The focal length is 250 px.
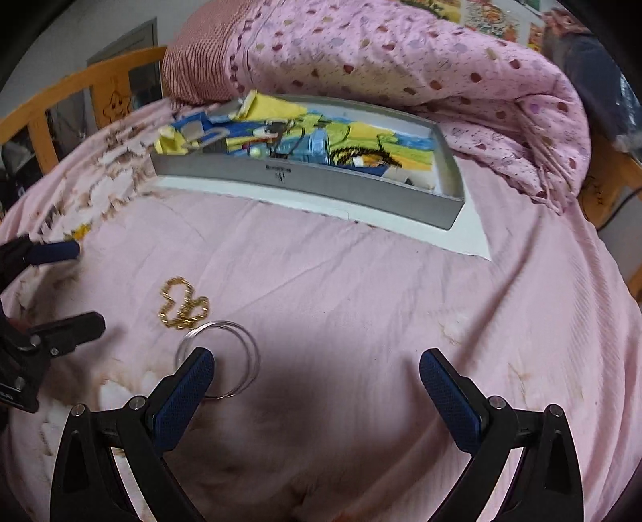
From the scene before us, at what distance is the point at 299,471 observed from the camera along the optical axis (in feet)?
0.286

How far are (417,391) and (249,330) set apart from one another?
0.320ft

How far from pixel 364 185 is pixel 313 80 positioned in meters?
0.295

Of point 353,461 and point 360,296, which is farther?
point 360,296

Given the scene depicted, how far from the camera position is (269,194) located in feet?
0.697

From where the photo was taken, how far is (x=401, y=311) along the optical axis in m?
0.144

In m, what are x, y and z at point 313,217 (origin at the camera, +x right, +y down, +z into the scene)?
(-0.002, -0.050, 0.195)

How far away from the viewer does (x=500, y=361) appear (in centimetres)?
11.5

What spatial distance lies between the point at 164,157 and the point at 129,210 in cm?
7.4

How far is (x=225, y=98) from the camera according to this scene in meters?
0.401

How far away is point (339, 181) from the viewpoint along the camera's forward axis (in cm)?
19.3

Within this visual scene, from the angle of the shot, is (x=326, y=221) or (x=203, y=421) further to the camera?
(x=326, y=221)

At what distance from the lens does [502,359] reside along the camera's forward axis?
0.115 meters

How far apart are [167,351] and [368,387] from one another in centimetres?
11.4

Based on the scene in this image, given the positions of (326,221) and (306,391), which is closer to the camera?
(306,391)

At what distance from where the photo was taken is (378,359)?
0.125 m

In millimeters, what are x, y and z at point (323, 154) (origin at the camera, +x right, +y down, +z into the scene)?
(6, -114, 205)

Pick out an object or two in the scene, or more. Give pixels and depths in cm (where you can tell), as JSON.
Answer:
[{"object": "silver bangles", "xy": [237, 357]}, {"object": "pink bedsheet", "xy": [361, 305], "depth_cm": 14.6}]
